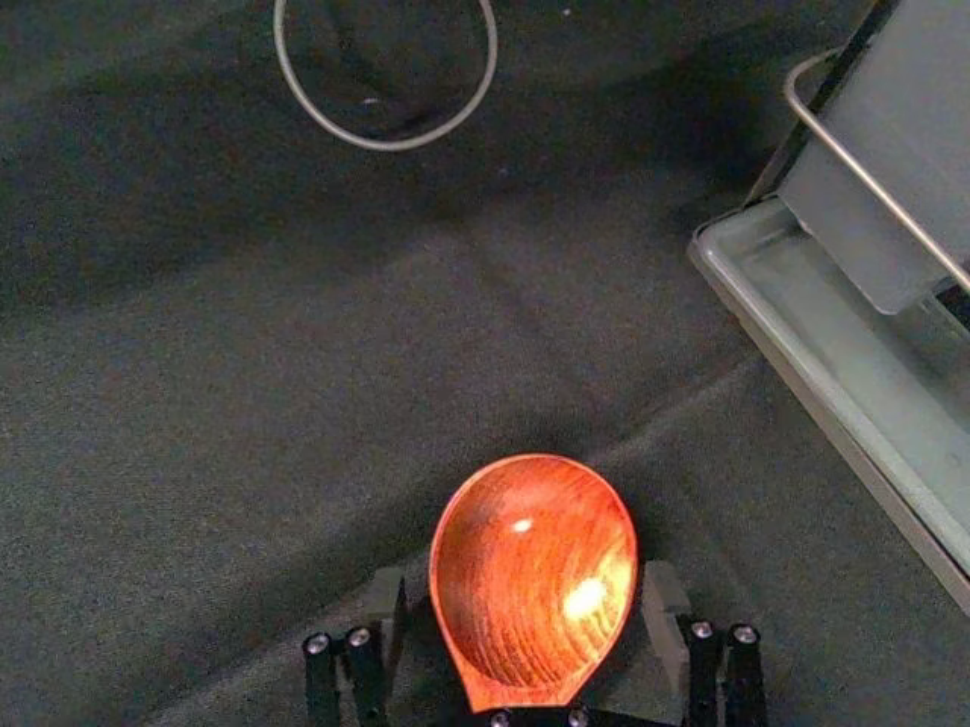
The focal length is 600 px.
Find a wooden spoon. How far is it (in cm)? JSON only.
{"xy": [534, 549], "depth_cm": 18.8}
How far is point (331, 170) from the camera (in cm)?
26.5
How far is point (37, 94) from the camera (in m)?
0.276
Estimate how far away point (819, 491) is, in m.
0.211
